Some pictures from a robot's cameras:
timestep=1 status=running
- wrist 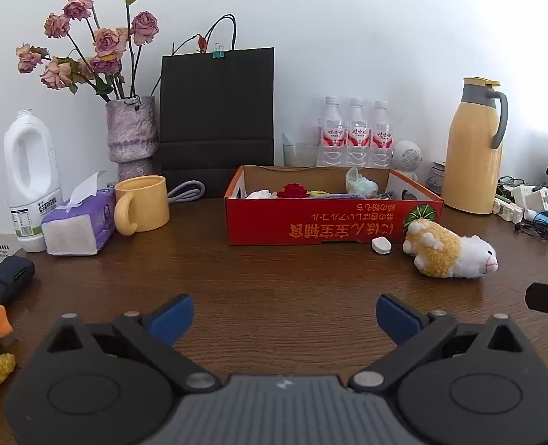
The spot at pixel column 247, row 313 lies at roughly 11.0 inches from the camera.
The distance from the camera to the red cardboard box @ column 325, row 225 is 15.9 inches.
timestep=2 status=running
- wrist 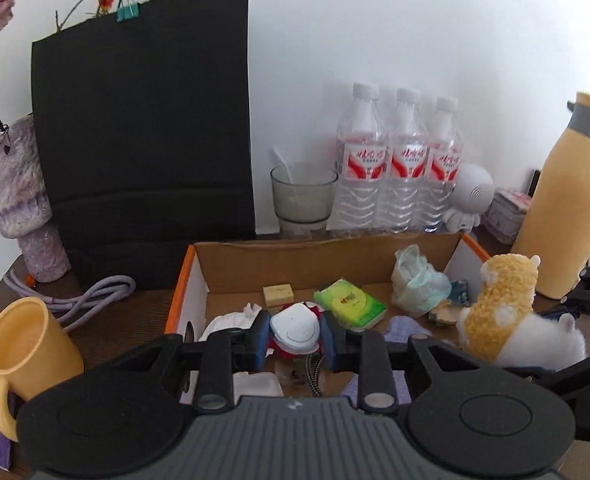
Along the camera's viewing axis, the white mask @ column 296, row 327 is 5.3 inches out.
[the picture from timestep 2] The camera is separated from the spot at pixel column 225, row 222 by 11.8 inches.
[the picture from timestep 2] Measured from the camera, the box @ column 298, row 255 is 12.2 inches away.
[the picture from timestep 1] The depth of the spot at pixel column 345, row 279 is 13.1 inches.
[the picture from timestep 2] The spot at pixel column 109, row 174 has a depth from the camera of 10.0 inches.
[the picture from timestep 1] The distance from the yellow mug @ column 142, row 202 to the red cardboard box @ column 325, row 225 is 11.7 inches.
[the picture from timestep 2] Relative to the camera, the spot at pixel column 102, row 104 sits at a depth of 8.4 inches.
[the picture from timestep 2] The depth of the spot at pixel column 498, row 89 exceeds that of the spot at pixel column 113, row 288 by 2.2 inches.
